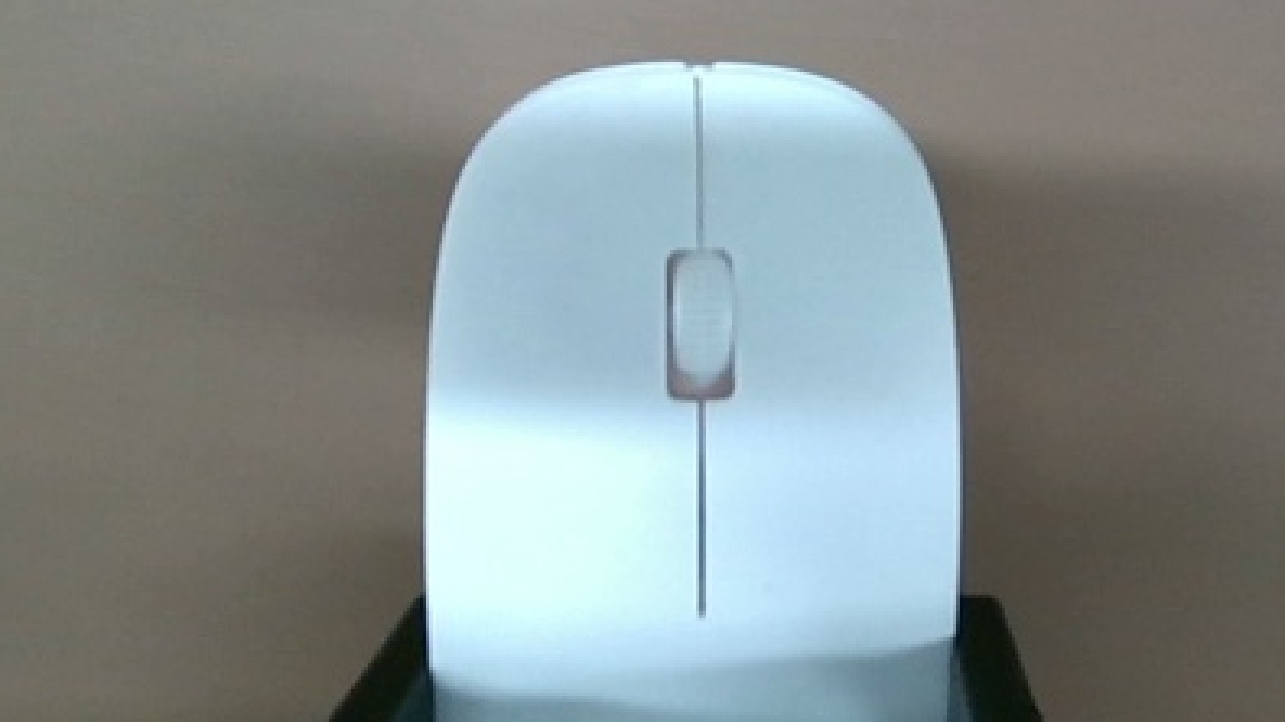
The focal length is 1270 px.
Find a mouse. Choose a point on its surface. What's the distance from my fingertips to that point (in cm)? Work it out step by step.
Where the fingertips would meet: at (702, 659), depth ≈ 16.4 cm
Mouse: at (694, 362), depth ≈ 13.3 cm
Forward = object depth − fingertip depth = 13.3 − 16.4 = -3.1 cm
Right of the fingertips ≈ 0.1 cm
Down from the fingertips ≈ -4.3 cm
Total distance = √(forward² + right² + down²) = √((-3.1)² + 0.1² + (-4.3)²) = 5.3 cm
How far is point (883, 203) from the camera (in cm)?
13.8
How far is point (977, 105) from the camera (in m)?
0.212
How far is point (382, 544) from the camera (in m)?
0.215
